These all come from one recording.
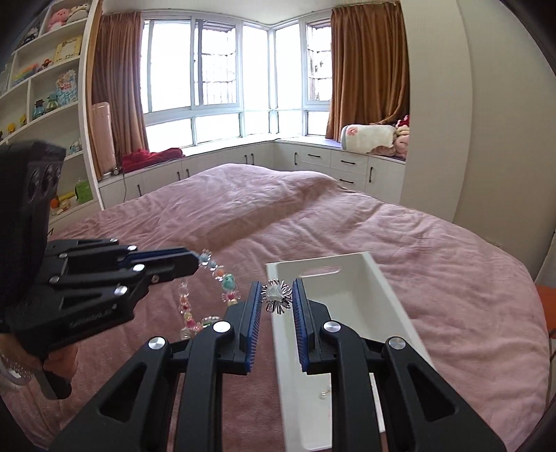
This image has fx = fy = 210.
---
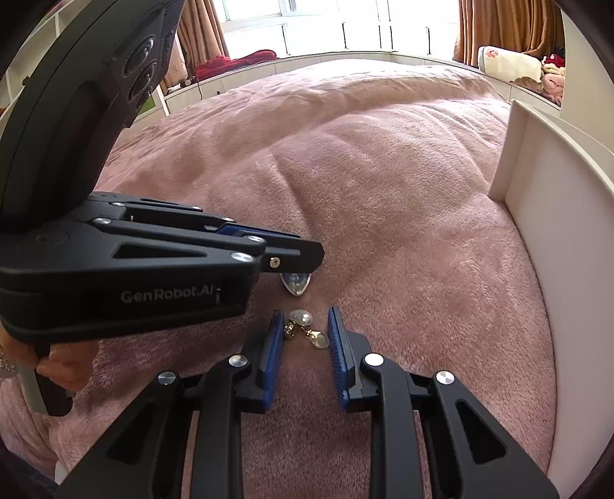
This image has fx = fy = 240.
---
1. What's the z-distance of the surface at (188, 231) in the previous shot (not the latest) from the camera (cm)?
54.5 cm.
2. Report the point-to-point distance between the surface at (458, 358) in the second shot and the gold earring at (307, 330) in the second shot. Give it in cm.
8.2 cm.
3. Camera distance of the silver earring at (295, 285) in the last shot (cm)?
13.2 cm.
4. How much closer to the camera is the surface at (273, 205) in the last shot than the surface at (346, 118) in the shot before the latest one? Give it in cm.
169.0 cm.
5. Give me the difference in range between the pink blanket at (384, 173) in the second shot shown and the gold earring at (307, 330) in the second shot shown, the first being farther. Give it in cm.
5.1 cm.
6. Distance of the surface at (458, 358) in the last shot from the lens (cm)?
9.4 cm.
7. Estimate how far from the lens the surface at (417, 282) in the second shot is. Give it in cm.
12.2 cm.
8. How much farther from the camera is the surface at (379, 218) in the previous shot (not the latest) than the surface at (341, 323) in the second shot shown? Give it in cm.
55.8 cm.
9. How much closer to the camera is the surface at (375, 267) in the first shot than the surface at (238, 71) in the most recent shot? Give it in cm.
72.1 cm.
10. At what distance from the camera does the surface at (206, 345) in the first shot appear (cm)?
6.7 cm.
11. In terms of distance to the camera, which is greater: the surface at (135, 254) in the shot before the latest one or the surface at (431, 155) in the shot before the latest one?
The surface at (431, 155) in the shot before the latest one.
